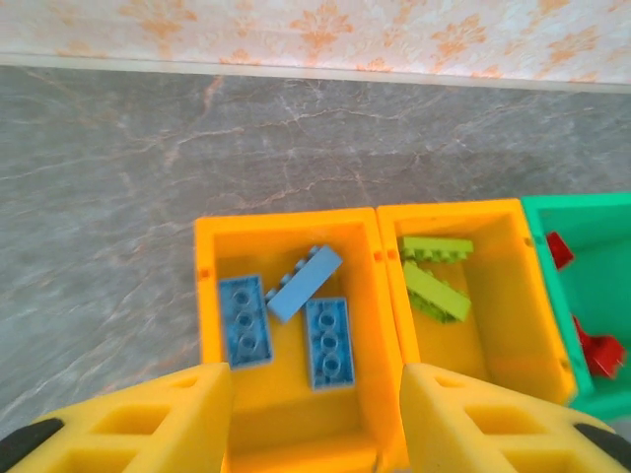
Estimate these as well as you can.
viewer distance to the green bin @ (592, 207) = 31.2 cm
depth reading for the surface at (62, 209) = 29.6 cm
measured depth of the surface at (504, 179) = 39.7 cm
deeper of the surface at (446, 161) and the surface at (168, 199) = the surface at (446, 161)
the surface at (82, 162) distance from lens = 30.9 cm
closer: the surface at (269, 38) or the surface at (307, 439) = the surface at (307, 439)
